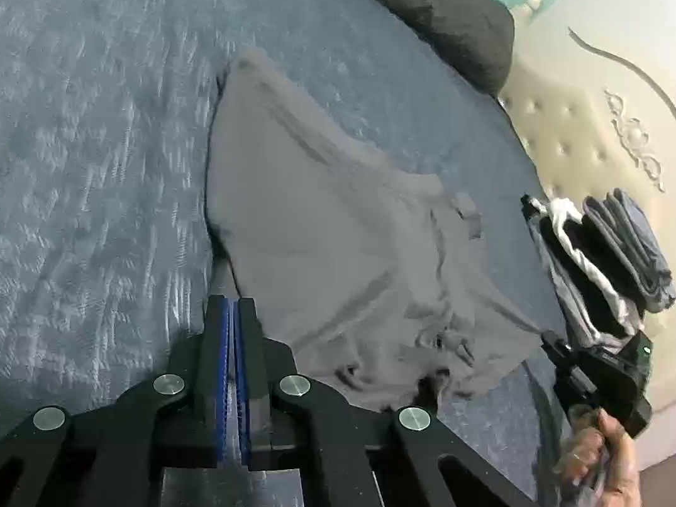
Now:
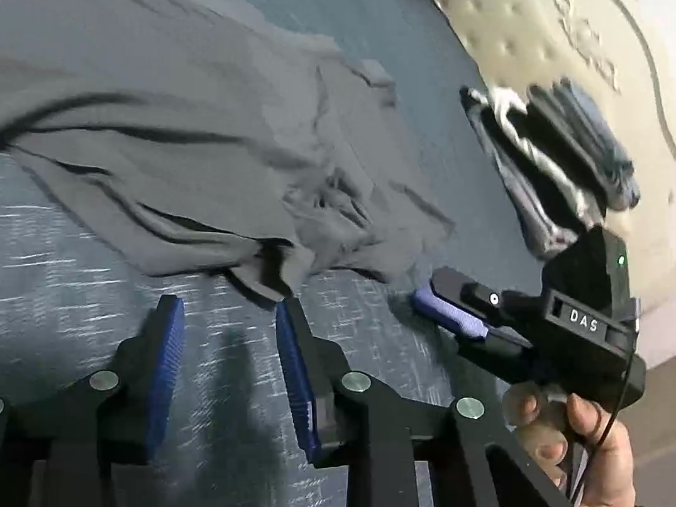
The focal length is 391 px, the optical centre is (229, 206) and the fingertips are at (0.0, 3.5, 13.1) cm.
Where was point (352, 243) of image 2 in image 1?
[463, 378]
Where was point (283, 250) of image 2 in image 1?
[434, 388]
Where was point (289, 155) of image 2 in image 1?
[423, 307]
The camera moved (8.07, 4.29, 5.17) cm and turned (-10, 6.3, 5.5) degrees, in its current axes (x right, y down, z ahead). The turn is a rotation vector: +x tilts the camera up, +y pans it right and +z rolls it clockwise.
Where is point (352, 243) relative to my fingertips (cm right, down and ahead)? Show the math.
Same point in image 1: (463, 378)
Lens distortion: too large to triangulate
Estimated depth ≈ 21.5 cm
Right of the camera ≈ 7.0 cm
Down from the camera ≈ 2.1 cm
Offset = (right, down, depth) − fingertips = (7.0, 2.1, 21.5) − (0.0, 3.5, 13.1) = (7.0, -1.4, 8.4) cm
Would closing now pinch that exact spot? no
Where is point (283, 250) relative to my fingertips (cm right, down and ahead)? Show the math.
Same point in image 1: (434, 388)
Lens distortion: too large to triangulate
Estimated depth ≈ 18.4 cm
Right of the camera = (x − centre x) × depth ÷ focal length = (283 − 229) × 18.4 ÷ 391 = 2.5 cm
Down from the camera = (y − centre y) × depth ÷ focal length = (250 − 206) × 18.4 ÷ 391 = 2.1 cm
Offset = (right, down, depth) − fingertips = (2.5, 2.1, 18.4) − (0.0, 3.5, 13.1) = (2.5, -1.4, 5.3) cm
Would closing now pinch that exact spot? no
